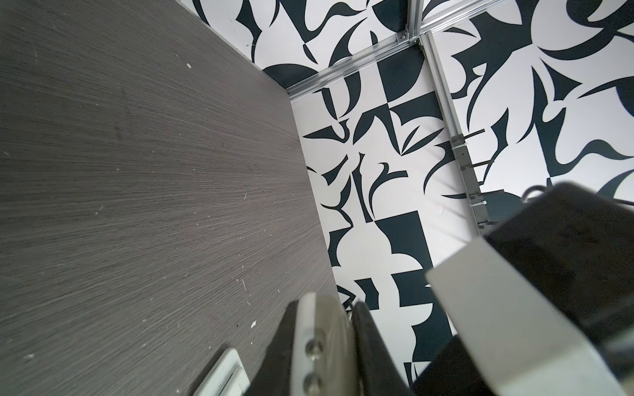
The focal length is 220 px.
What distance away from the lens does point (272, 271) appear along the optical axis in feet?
1.356

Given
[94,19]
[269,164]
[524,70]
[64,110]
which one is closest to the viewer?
[64,110]

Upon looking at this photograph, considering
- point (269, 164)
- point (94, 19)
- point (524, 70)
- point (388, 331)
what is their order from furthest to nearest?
point (388, 331), point (524, 70), point (269, 164), point (94, 19)

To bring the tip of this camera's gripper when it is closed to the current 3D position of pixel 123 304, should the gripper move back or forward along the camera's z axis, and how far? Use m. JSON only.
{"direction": "forward", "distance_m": 0.105}

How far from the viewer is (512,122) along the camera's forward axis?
598mm

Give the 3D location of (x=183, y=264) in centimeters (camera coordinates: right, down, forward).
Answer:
(-16.5, 8.3, 25.9)

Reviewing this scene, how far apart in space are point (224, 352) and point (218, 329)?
25mm

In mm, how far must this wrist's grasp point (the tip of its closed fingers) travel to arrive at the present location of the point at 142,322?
217

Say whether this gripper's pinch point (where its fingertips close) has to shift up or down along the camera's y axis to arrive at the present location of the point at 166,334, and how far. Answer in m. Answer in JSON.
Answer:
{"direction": "down", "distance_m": 0.088}

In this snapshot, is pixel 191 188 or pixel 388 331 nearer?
pixel 191 188

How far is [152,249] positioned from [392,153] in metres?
0.629

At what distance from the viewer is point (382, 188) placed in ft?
2.313

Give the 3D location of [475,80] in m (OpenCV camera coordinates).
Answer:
(0.425, -0.286, 0.623)

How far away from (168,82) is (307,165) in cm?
50.5

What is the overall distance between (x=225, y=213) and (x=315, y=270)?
1.047ft

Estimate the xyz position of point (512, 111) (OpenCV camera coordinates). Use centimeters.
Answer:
(50.8, -19.6, 59.8)

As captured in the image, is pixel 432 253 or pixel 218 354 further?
pixel 432 253

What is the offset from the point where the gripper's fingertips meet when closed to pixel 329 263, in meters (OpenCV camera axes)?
(0.015, 0.161, 0.583)

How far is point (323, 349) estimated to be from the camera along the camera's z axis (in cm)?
6.3

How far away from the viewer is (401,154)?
26.99 inches

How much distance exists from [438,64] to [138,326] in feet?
2.585

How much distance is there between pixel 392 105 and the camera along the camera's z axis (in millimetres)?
691

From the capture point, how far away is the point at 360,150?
0.725 meters

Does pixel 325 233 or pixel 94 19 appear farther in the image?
pixel 325 233

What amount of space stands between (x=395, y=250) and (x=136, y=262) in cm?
64.0

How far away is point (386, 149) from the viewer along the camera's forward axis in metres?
0.699

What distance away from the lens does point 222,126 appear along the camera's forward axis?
15.17 inches
